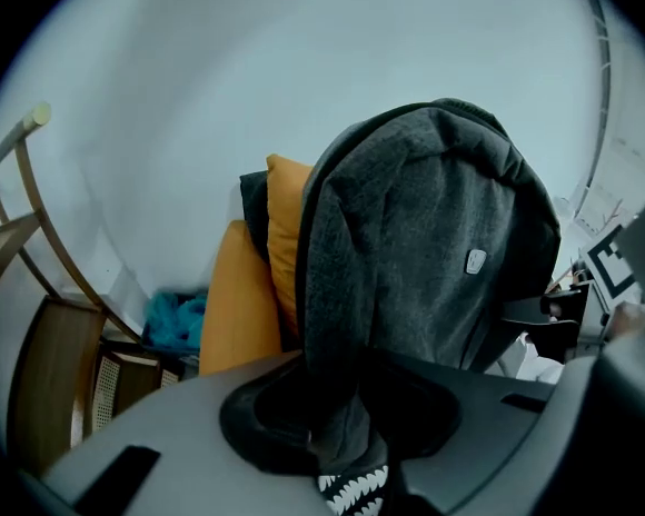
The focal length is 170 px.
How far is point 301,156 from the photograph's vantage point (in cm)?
30.5

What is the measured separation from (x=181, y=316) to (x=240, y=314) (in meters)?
0.369

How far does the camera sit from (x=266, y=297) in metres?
0.239

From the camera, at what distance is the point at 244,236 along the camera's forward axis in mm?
311

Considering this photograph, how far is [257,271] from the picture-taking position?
260 mm

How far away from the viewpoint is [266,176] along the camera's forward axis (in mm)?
282

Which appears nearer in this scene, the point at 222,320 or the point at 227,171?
the point at 222,320

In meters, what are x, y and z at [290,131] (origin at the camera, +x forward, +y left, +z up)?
(0.269, 0.061, 0.232)

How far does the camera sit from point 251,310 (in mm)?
214

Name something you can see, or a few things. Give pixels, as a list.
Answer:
- backpack [422,234]

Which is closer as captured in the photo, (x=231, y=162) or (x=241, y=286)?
(x=241, y=286)

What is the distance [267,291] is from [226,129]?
293 mm

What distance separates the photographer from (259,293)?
23.8 centimetres

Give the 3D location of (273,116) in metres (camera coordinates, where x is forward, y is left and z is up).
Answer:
(0.244, 0.090, 0.249)

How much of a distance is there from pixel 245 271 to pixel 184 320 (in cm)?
34.3

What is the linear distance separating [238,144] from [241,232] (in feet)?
0.553

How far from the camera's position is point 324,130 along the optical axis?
0.278m

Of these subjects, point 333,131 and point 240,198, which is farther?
point 240,198
